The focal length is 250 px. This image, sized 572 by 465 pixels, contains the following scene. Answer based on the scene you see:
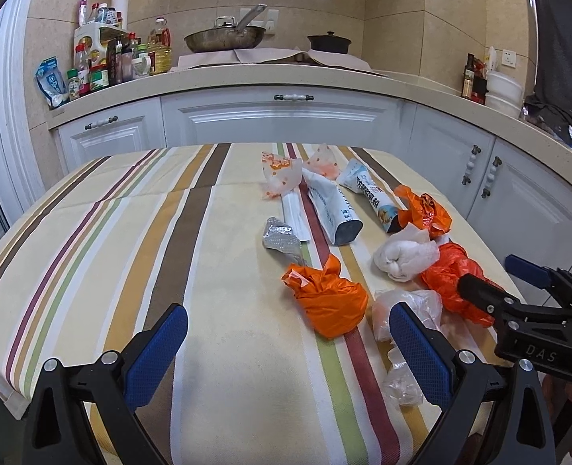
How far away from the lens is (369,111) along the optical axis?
73.2cm

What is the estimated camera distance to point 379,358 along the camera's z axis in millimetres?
140

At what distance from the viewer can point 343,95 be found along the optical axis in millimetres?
679

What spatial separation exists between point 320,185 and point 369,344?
0.612 feet

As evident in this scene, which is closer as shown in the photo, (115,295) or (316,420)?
(316,420)

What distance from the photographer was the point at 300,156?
1.422 ft

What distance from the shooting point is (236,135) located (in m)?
0.69

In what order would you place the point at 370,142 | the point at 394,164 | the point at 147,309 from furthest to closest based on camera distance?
the point at 370,142 → the point at 394,164 → the point at 147,309

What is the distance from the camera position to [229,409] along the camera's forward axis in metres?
0.11

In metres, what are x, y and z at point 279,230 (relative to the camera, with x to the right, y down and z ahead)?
(-0.006, -0.002, 0.228)

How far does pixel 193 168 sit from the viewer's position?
38.2 cm

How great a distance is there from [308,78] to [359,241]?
0.59m

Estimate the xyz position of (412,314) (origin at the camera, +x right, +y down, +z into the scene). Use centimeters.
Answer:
(5.5, 3.6, 9.3)

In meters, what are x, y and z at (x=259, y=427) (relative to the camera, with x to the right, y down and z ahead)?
(-0.015, 0.108, 0.105)

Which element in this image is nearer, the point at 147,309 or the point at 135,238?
the point at 147,309

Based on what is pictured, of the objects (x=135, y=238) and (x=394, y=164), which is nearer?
(x=135, y=238)

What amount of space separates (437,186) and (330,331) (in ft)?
2.38

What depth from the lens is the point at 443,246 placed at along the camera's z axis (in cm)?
18.3

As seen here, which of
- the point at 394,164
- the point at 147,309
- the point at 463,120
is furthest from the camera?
the point at 463,120

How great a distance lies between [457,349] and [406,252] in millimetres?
91

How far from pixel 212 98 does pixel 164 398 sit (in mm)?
706

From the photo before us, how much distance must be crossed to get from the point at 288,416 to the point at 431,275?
0.15 meters

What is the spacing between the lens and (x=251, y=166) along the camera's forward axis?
386 millimetres
